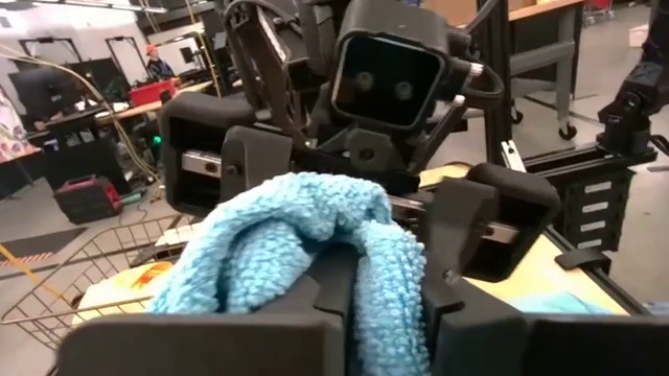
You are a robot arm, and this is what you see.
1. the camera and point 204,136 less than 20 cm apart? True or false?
true
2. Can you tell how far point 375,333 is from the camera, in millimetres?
68 mm
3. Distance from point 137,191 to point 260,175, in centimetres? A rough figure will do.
415 cm
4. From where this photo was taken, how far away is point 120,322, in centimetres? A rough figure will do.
3 cm
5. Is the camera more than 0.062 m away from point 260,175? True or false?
true
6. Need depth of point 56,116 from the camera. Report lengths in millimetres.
3535 mm
